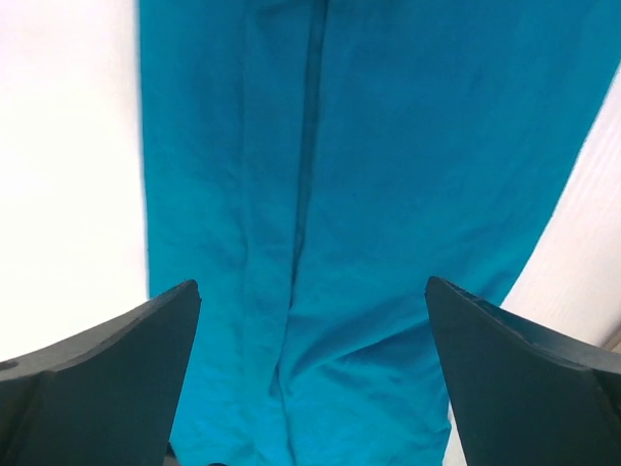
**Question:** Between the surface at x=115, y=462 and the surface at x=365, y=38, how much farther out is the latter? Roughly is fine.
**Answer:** about 88 mm

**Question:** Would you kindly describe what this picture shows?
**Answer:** A blue piece of fabric with a lengthwise fold or seam lies on a pale surface, with two dark gripper fingers reaching in from the lower corners.

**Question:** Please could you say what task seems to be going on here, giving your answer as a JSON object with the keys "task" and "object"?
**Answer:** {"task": "handling or folding fabric, though the exact step is unclear", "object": "blue fabric"}

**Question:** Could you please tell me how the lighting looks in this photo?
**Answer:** The scene is brightly lit, with the pale surface looking nearly washed out in places.

